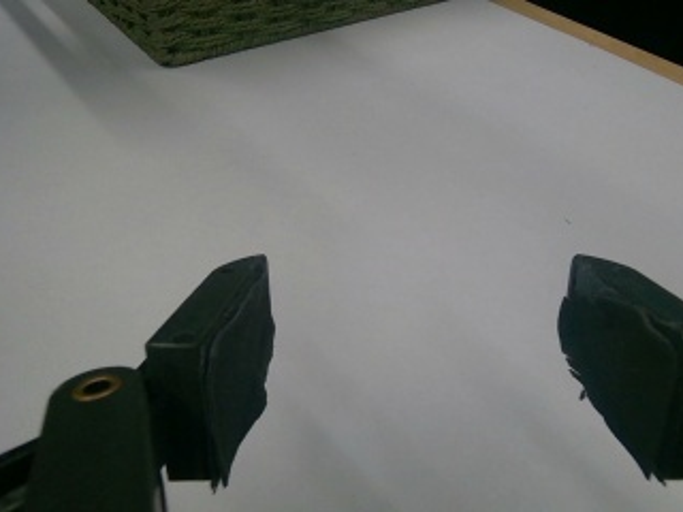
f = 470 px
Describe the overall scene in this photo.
Two dark gripper fingers with worn, ragged edges are held open over a plain white surface. Part of a green woven container shows at the top, and a light brown edge with darkness beyond it is in the top right corner. Nothing is between the fingers.
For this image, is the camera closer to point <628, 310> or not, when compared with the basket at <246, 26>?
Yes.
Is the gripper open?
Yes, it's open.
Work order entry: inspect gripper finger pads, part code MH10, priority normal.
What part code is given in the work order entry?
The part code is MH10.
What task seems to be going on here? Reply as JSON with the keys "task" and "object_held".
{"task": "unclear; the open gripper is over an empty part of the white surface", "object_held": null}
